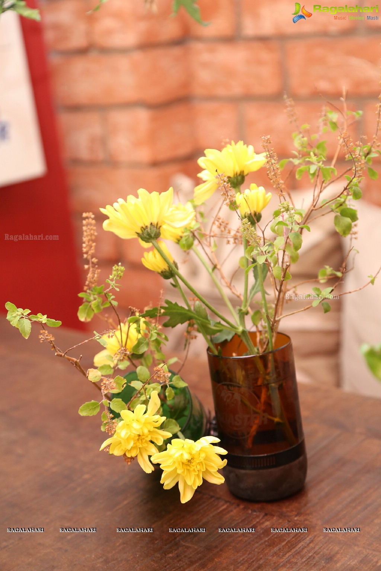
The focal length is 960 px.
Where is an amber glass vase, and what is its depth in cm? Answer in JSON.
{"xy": [259, 419], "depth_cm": 74.9}
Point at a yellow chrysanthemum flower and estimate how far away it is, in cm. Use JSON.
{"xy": [148, 217], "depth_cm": 71.6}
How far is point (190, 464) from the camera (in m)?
0.70
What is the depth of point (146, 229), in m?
0.72
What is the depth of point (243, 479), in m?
0.77
